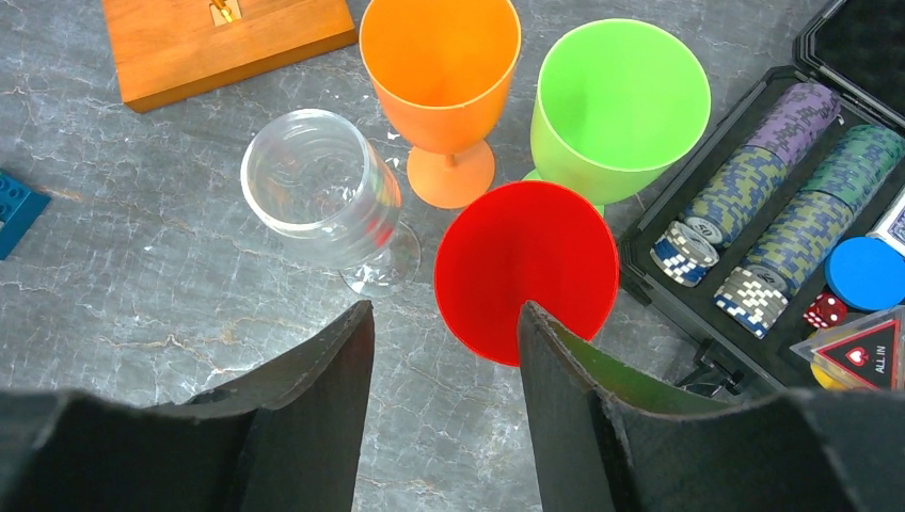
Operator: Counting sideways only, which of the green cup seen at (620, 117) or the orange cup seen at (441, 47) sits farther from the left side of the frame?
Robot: The green cup
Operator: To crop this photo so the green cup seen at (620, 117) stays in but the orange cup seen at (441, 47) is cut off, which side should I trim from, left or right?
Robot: Left
